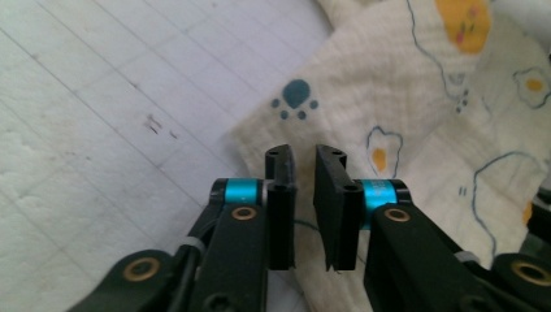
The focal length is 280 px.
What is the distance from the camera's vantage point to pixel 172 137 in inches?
4.61

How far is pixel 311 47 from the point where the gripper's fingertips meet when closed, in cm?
8.8

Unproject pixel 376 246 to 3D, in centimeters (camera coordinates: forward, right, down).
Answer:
(6.6, 2.4, 2.1)

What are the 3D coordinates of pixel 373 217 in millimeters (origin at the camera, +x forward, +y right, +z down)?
(70, 24, 15)

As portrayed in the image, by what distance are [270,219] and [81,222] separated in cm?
6.9

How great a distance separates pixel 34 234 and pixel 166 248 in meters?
0.04

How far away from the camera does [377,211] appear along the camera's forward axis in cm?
7.1

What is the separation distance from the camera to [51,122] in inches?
4.18

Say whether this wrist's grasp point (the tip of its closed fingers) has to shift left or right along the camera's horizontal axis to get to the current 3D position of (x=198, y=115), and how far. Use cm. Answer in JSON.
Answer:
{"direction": "left", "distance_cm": 4.4}

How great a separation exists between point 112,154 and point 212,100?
47 millimetres

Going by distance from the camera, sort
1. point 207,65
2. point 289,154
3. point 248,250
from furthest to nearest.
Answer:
point 207,65, point 289,154, point 248,250

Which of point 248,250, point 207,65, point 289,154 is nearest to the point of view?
point 248,250

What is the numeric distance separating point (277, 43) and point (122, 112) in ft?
0.29

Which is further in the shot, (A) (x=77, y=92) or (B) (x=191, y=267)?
(A) (x=77, y=92)

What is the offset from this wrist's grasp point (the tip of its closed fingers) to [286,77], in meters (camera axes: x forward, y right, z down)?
(0.035, -0.004, -0.049)

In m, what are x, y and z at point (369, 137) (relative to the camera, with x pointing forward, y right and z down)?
(0.105, 0.035, -0.007)

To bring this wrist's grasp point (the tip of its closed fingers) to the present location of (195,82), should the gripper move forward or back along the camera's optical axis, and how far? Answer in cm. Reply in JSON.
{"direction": "forward", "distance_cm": 1.8}

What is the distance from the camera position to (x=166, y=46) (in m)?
0.14

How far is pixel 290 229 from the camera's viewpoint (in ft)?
0.24

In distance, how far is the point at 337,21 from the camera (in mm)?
173

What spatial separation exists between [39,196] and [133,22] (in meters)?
0.09

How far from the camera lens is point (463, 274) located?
49mm

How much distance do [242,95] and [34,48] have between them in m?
0.09

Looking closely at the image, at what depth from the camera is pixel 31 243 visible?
0.09 meters

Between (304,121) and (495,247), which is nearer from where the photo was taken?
(304,121)

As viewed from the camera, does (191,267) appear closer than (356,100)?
Yes

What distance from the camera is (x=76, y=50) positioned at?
12.2cm
